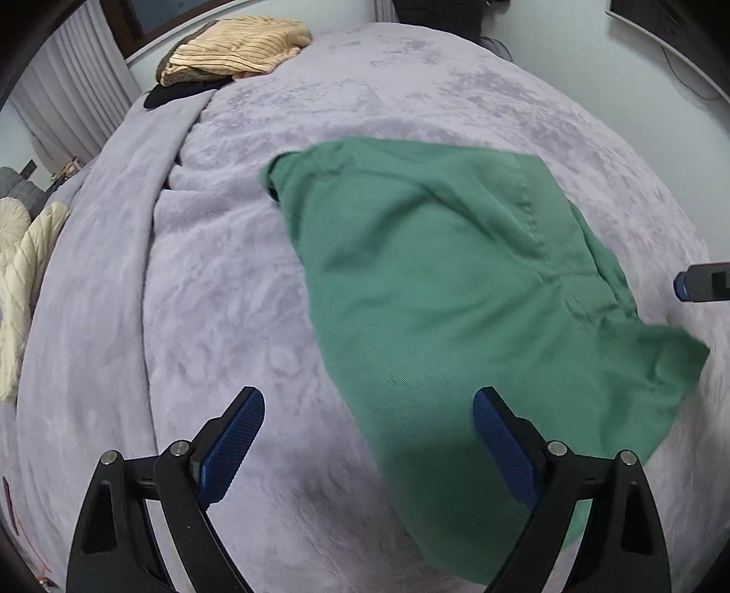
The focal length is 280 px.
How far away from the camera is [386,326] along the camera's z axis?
0.182 meters

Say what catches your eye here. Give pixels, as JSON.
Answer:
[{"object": "tan striped garment", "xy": [237, 48]}]

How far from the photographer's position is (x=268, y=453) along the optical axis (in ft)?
0.611

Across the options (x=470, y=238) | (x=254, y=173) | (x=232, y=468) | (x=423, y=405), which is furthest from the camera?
(x=254, y=173)

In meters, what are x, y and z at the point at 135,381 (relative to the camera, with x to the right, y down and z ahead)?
(-0.230, 0.070, 0.205)

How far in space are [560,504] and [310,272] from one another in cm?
21.2

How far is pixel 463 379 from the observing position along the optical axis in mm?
159

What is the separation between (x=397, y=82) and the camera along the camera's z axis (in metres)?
0.402

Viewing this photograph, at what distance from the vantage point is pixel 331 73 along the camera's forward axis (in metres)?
0.455

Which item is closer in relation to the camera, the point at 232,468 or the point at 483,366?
the point at 232,468

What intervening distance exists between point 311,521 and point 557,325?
0.225 m

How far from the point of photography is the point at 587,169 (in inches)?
10.42

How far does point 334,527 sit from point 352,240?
21.1 cm

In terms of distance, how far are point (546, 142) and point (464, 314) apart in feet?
1.132

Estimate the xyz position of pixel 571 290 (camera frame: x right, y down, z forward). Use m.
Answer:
(0.159, -0.016, 0.176)

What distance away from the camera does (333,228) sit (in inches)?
8.23

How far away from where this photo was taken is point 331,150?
0.233m

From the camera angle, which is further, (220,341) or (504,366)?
(220,341)
